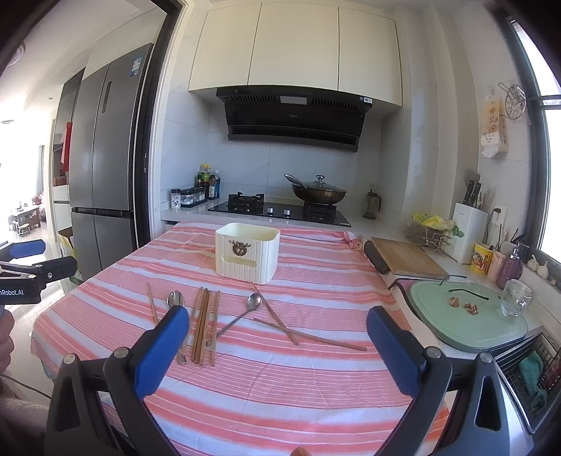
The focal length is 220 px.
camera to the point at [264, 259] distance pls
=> About 53.8 cm.
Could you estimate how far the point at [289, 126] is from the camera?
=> Depth: 121.4 cm.
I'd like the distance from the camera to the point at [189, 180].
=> I'd say 128.0 cm.
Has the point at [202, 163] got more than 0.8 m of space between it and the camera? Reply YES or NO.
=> YES.
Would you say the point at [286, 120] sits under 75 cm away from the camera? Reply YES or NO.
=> NO.
